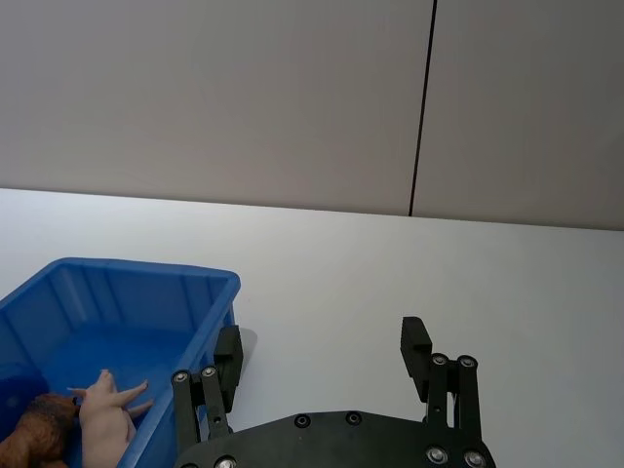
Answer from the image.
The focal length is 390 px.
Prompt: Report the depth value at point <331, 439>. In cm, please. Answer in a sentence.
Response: Point <331, 439> appears at a camera distance of 11.3 cm.

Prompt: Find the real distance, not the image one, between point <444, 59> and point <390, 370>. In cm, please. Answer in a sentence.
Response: A string stretched from point <444, 59> to point <390, 370> would measure 35.7 cm.

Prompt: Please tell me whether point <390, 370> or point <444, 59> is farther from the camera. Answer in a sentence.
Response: Of point <390, 370> and point <444, 59>, the camera is farther from point <444, 59>.

